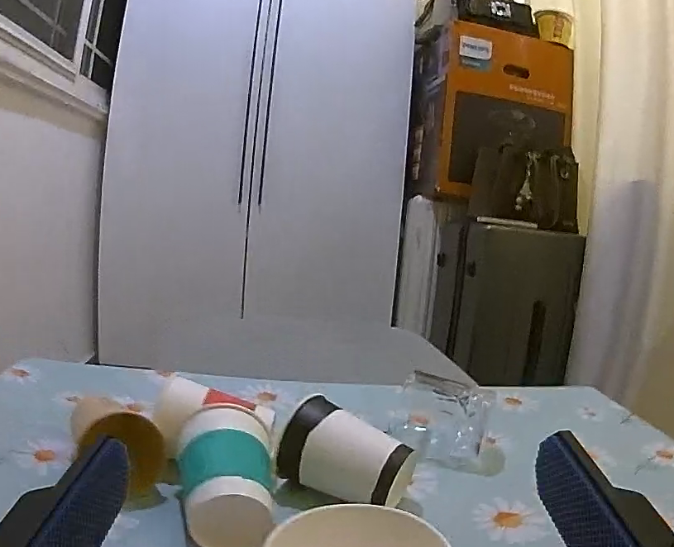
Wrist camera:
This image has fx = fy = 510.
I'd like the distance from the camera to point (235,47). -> I'd say 154.6 cm.
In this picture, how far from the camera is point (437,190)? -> About 145.1 cm.
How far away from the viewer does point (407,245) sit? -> About 167.9 cm from the camera.
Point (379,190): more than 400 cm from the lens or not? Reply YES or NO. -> NO
